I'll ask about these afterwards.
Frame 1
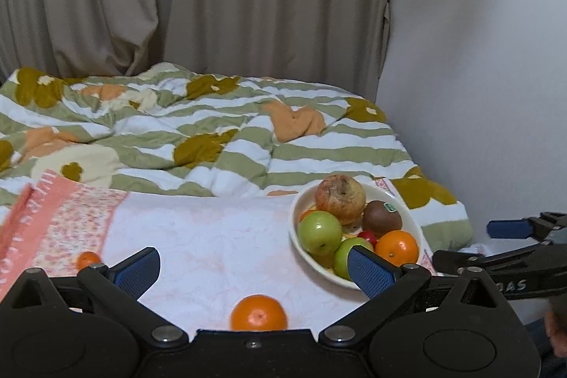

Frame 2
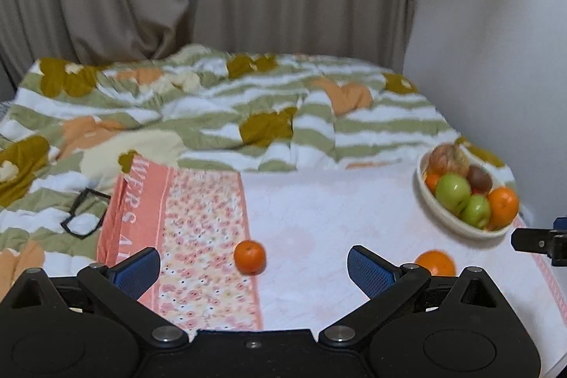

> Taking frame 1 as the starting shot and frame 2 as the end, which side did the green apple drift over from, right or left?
Left
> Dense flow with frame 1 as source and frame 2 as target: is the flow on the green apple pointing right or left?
Right
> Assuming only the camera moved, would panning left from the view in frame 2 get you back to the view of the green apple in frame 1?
No
